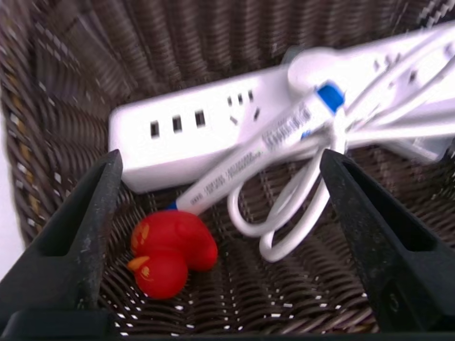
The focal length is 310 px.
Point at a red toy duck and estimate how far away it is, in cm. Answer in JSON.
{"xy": [174, 247], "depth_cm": 16.5}
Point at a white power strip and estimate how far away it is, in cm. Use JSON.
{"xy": [178, 129], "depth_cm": 18.1}
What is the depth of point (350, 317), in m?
0.128
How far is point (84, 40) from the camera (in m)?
0.174
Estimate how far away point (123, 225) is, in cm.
19.3
